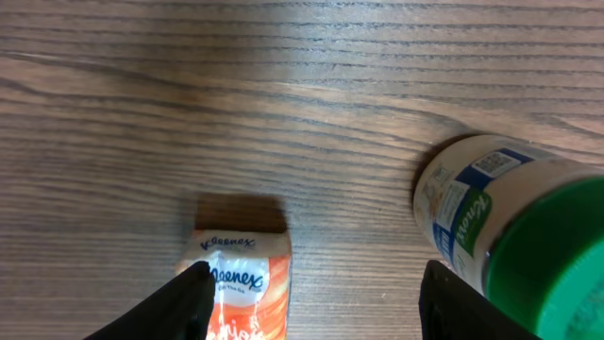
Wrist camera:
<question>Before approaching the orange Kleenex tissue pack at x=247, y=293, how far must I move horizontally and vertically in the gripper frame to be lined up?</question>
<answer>Move the gripper 1.0 inches to the left and 1.6 inches down.</answer>
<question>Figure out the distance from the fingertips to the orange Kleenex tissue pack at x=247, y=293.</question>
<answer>Close to 2.3 inches.</answer>
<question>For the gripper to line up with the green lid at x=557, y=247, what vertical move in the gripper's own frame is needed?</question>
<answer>Jog 0.4 inches up.</answer>
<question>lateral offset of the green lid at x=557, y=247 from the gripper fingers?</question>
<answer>3.0 inches to the right or so.</answer>
